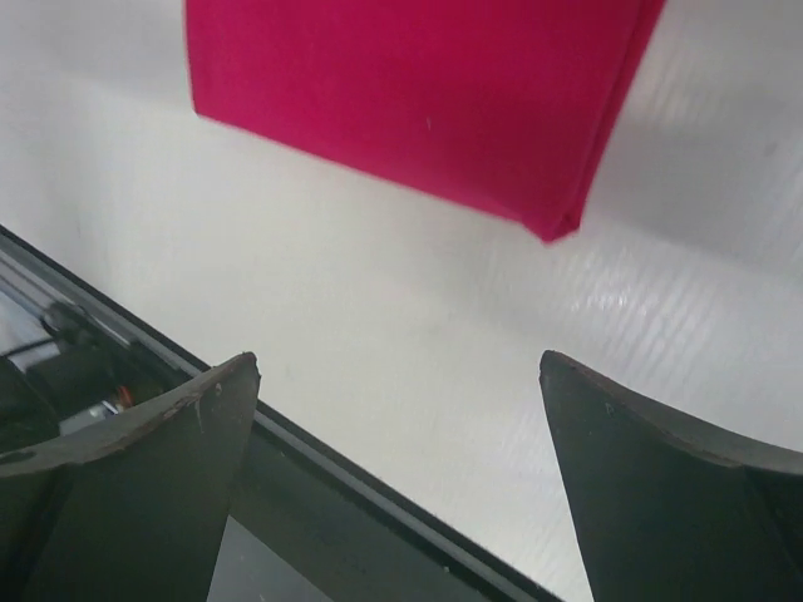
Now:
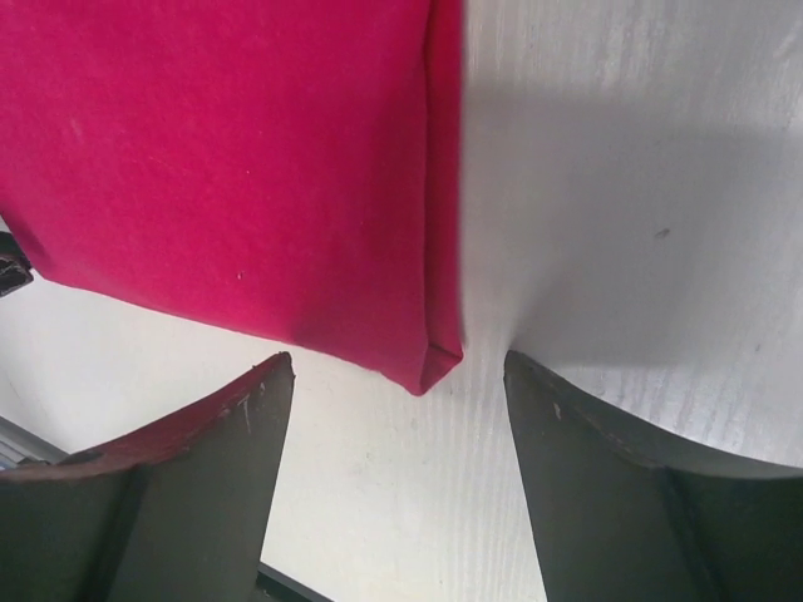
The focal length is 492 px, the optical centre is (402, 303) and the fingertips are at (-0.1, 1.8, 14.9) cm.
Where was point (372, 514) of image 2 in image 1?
[430, 373]
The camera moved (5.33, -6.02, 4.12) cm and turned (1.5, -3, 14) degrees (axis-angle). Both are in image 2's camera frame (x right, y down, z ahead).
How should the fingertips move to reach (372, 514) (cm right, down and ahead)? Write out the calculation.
In image 1: (430, 373)
Lens distortion: small
Without the rotation = (430, 373) rotated by (-1.5, 3, -14) degrees = (474, 374)
Disparity in y = 374 - 514 = -140 px
Pixels from centre = 374 - 303 = 71 px
Depth = (focal length × move down - pixels from centre × move ahead) / disparity = (492 × (-6.02) - 71 × 4.12) / (-140) = (-2961.84 - 292.52) / (-140) = -3254.36 / (-140) = 23.2 cm
Right of the camera ≈ -1.4 cm
Down from the camera ≈ 10.1 cm
From the fingertips = (right, down, depth) - fingertips = (-1.4, 10.1, 23.2) - (-0.1, 1.8, 14.9) = (-1.3, 8.3, 8.3) cm
Is that point where the fingertips would close? no
